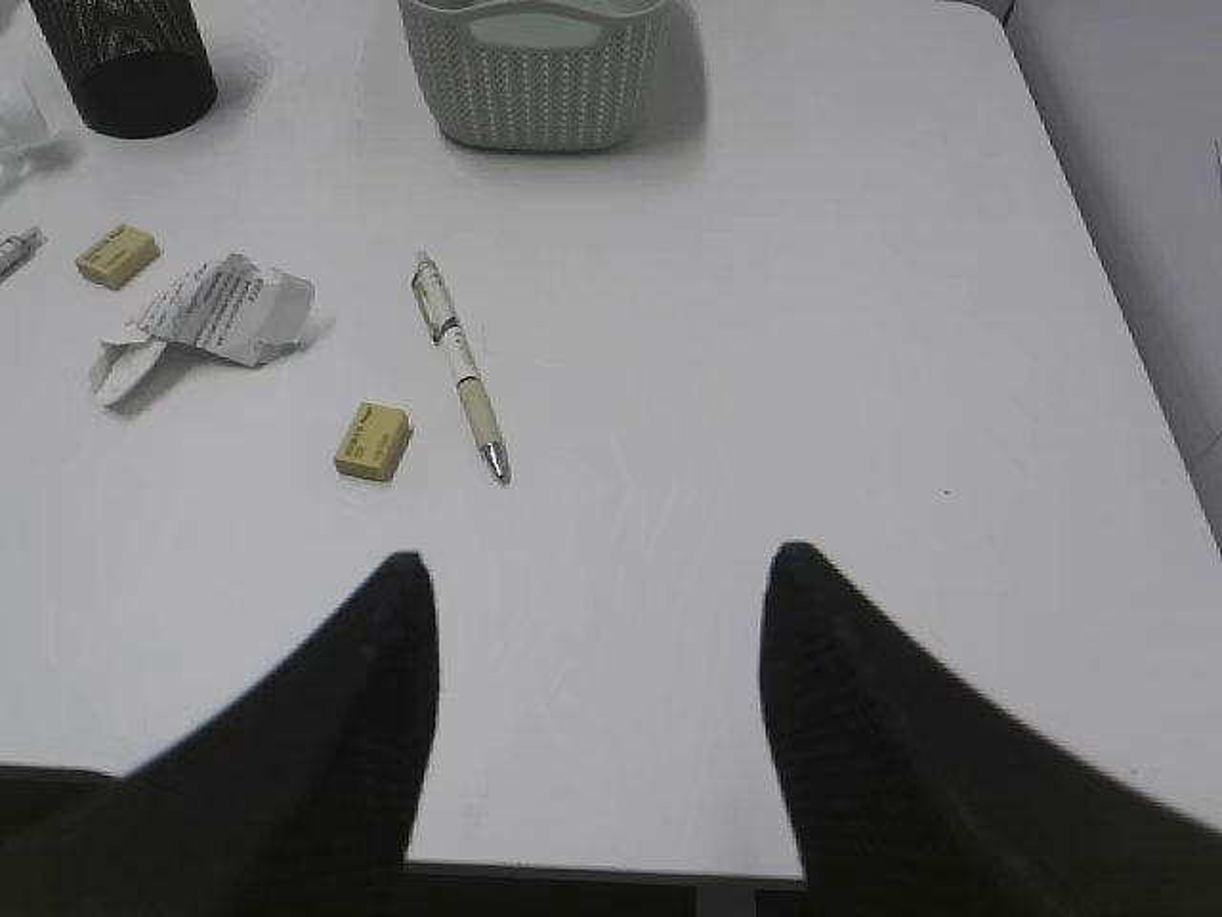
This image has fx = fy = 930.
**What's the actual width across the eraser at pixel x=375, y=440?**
25 mm

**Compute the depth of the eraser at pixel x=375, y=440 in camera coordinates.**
401 mm

